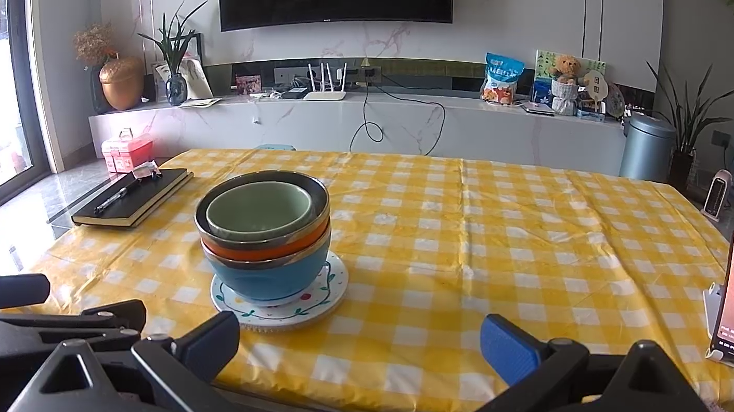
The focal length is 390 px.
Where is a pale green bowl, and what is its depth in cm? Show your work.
Location: (261, 210)
Opposite edges: (207, 221), (311, 200)
Span in pixels = √((311 − 207)² + (221 − 200)²) = 106 px
True span ≈ 9.9 cm
Distance = focal length × true span ÷ span in pixels = 390 × 9.9 ÷ 106 = 36.4 cm
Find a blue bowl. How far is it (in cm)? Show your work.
Location: (276, 285)
Opposite edges: (219, 277), (323, 263)
Span in pixels = √((323 − 219)² + (277 − 263)²) = 105 px
True span ≈ 9.9 cm
Distance = focal length × true span ÷ span in pixels = 390 × 9.9 ÷ 105 = 36.8 cm
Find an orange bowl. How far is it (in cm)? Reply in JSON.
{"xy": [273, 252], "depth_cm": 31.6}
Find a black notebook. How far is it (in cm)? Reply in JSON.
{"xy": [126, 212], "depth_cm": 54.0}
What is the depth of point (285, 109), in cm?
183.5
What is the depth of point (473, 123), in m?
1.69
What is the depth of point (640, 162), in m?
1.40
